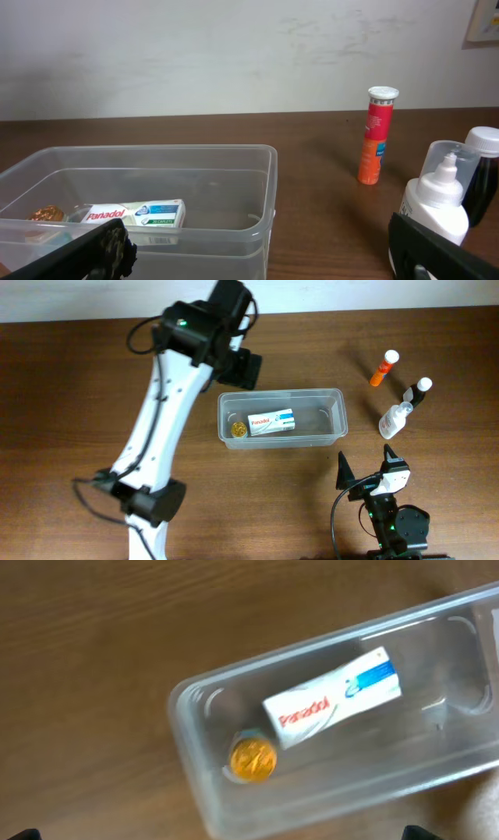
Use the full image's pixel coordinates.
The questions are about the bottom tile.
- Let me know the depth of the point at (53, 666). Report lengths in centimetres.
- approx. 35 cm
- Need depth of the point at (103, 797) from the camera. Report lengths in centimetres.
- approx. 36 cm
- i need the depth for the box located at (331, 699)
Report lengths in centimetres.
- approx. 33 cm
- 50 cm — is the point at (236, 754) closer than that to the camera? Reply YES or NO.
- YES
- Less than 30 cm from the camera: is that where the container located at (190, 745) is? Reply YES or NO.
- NO
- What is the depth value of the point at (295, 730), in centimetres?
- approx. 33 cm
